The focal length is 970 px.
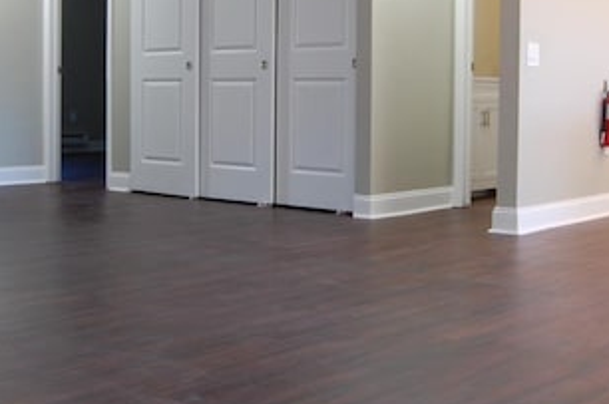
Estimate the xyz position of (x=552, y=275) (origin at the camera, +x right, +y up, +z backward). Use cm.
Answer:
(100, -29, -400)

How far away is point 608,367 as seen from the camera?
2.65 metres

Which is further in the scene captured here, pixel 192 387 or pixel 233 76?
pixel 233 76

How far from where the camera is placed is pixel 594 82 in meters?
5.83

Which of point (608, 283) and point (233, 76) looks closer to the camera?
point (608, 283)

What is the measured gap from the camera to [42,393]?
2.35 m

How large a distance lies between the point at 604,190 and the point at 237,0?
265 centimetres

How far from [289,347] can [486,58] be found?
16.2ft

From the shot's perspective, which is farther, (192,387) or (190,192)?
(190,192)

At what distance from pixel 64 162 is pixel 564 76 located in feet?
20.8

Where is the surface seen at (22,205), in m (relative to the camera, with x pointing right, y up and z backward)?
(-1.83, -0.03, -6.28)

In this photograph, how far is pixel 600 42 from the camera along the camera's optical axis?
5854 mm

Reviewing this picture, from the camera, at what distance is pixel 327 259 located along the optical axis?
14.1 ft

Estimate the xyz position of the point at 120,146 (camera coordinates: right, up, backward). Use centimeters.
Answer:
(-143, 43, -746)

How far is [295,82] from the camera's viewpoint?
20.4ft

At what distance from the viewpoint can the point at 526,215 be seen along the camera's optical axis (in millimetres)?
5243

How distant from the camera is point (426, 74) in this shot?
6.23 meters

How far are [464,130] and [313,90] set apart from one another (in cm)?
109

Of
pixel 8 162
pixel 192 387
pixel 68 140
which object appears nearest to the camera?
pixel 192 387

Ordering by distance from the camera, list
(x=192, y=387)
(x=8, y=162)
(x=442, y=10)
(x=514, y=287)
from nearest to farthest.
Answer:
(x=192, y=387)
(x=514, y=287)
(x=442, y=10)
(x=8, y=162)

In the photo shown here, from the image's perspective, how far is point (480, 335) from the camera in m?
2.98

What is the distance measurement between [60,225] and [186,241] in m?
0.96

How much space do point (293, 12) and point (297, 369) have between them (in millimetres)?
3974
